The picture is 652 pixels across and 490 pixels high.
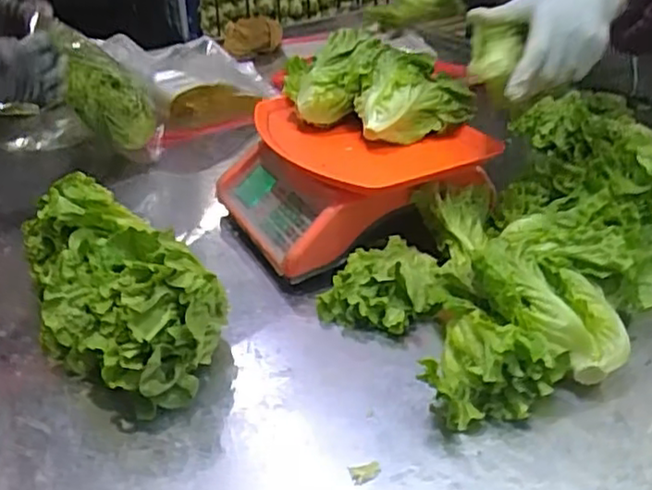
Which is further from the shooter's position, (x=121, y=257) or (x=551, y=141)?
(x=551, y=141)

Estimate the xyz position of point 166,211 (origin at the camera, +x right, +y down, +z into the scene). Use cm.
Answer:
(-24.7, -5.1, 103.4)

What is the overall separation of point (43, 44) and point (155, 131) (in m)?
0.249

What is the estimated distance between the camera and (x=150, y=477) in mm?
574

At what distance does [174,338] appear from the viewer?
1.994 feet

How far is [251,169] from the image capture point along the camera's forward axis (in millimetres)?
942

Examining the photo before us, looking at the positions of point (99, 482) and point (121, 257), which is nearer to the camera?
point (99, 482)

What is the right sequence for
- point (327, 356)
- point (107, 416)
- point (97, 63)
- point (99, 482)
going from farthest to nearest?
point (97, 63) → point (327, 356) → point (107, 416) → point (99, 482)

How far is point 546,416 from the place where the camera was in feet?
2.069

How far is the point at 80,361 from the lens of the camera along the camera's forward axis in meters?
0.670

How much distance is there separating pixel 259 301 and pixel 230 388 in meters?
0.147

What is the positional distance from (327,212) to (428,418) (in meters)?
0.270

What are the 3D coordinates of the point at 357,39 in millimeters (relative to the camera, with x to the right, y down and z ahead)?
(42, -276, 914)

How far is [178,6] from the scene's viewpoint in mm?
2429

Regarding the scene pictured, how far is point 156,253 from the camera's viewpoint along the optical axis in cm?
66.3

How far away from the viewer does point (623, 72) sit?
1.143m

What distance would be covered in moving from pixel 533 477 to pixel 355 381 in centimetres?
18.0

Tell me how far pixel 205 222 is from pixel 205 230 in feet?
0.034

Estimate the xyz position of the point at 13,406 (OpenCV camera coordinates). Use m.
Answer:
(-0.301, 0.155, 0.637)

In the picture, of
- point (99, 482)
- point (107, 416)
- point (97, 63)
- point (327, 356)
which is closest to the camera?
point (99, 482)

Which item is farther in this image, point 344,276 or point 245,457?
point 344,276

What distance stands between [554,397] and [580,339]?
5.9 cm

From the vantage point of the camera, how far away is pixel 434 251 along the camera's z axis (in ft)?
2.693
